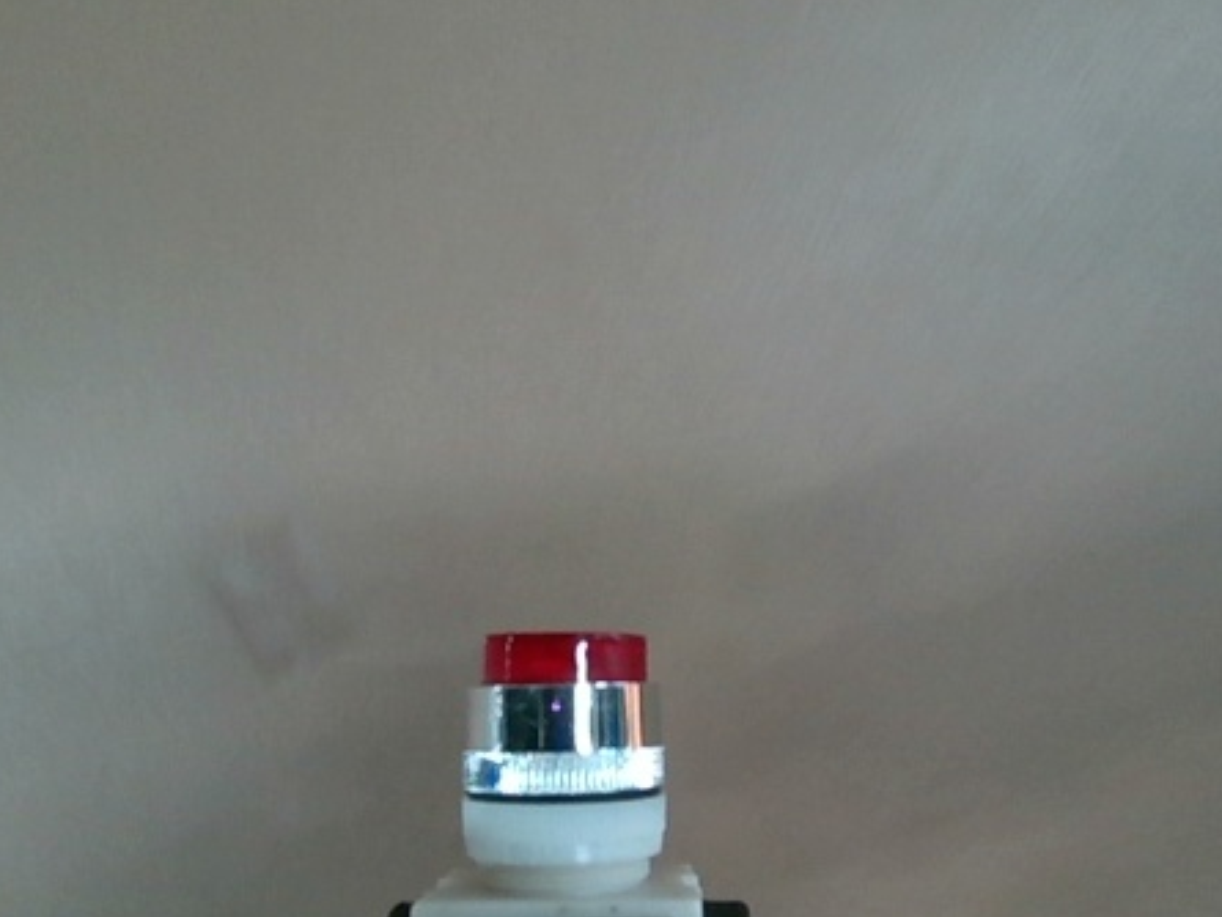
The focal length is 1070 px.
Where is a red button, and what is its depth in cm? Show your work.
Location: (514, 657)
Opposite edges: (487, 657), (643, 657)
Size in the image = 643 − 487 = 156 px
Actual size ≈ 2.2 cm
Distance = focal length × actual size / size in the image = 1070 × 2.2 / 156 = 15.1 cm
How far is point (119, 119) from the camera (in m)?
0.214
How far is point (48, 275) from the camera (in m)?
0.219
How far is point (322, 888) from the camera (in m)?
0.239
